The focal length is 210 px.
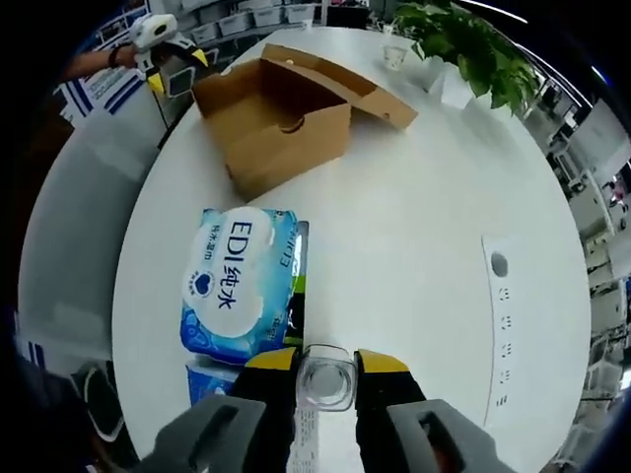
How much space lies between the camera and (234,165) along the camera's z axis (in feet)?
0.586

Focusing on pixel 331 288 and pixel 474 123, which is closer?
pixel 331 288

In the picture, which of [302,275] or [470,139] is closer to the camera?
[302,275]

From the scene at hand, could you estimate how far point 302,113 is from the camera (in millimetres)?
291

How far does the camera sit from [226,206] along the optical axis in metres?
0.242

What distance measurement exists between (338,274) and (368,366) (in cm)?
13.7

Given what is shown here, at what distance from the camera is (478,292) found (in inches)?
8.68

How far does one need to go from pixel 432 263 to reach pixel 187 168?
15.21 inches

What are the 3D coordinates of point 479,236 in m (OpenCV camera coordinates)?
(0.226, -0.028, 0.247)

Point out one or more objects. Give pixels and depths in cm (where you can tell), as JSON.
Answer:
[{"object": "blue wipes pack", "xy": [240, 286], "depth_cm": 14.5}, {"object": "small clear glass", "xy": [326, 377]}, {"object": "table", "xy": [414, 256], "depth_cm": 23.2}]

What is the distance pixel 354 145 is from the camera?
28.4cm

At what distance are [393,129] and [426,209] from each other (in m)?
0.168

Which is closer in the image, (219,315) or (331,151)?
(219,315)

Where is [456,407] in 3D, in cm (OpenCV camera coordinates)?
(16.5, 19.4, 17.1)

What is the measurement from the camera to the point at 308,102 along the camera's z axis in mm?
257

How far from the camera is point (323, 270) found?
22.2cm

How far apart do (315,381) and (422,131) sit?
0.414 metres

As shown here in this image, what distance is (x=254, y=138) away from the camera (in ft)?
0.546
